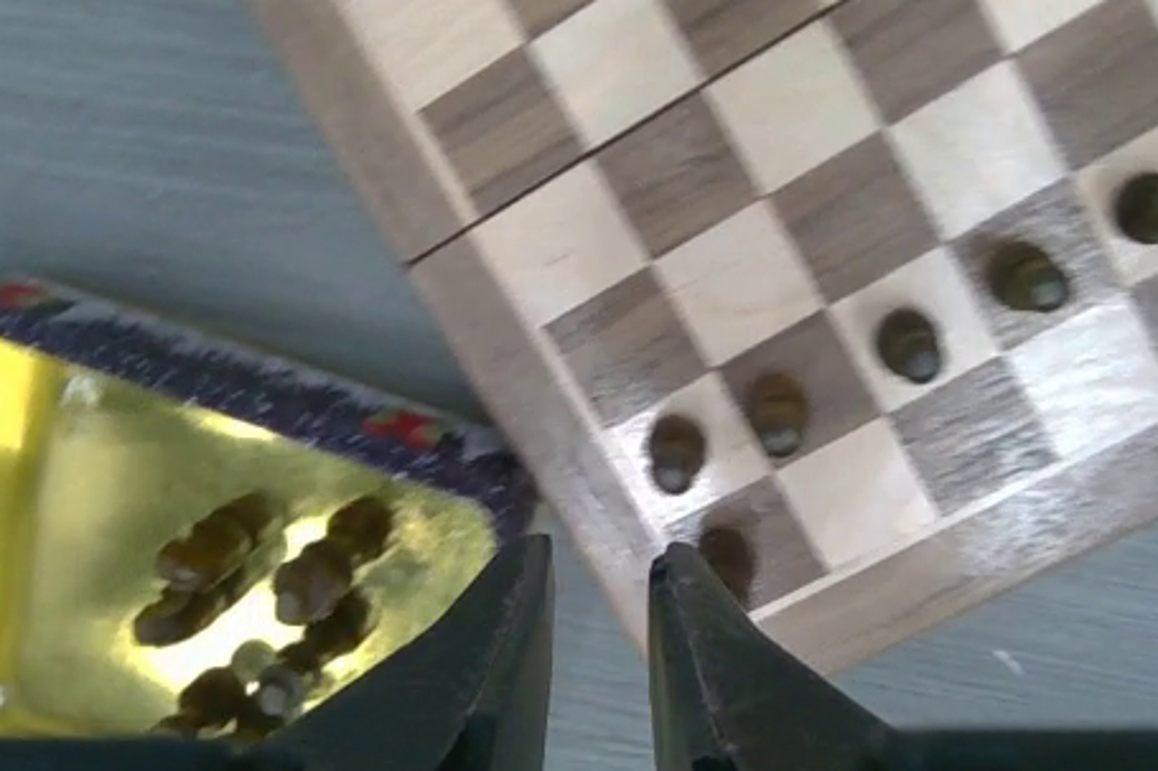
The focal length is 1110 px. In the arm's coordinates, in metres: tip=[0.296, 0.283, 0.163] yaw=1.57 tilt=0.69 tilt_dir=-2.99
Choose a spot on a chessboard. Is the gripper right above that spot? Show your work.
Chessboard: pixel (963, 156)
Spot straight below the gripper: (663, 410)
Offset right in the image ≈ 0.068 m
Offset up in the image ≈ 0.060 m
Image right, in the arm's axes = (cos(yaw), sin(yaw)) = (cos(1.57), sin(1.57)) = (0.001, 1.000)
Image up, in the arm's axes = (-sin(yaw), cos(yaw)) = (-1.000, 0.001)
Move = offset right · image right + offset up · image up = 0.068 · (0.001, 1.000) + 0.060 · (-1.000, 0.001) = (-0.060, 0.068) m
Target = tip + move = (0.296, 0.283) + (-0.060, 0.068) = (0.236, 0.351) m
Length of the move = √((-0.060)² + 0.068²) = 0.091 m
Lined up (within 0.02 m)? 0.091 ≥ 0.02, so no
